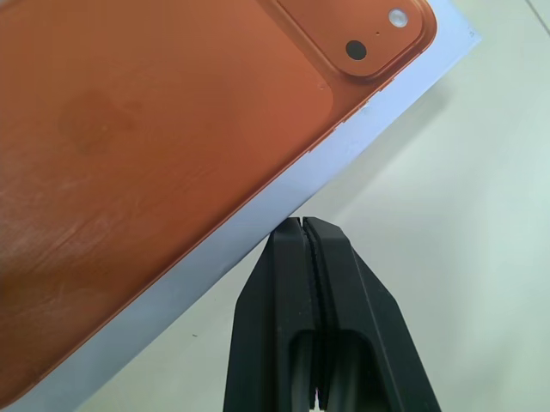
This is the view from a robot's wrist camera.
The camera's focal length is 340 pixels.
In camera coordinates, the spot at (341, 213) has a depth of 134 mm.
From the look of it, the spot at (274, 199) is 89 mm from the camera.
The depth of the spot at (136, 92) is 98 mm.
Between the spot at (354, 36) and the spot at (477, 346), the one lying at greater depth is the spot at (477, 346).
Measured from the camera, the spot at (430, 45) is 104 mm away.
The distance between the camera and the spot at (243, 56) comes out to 105 mm.
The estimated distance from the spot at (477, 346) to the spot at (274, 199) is 118 mm.
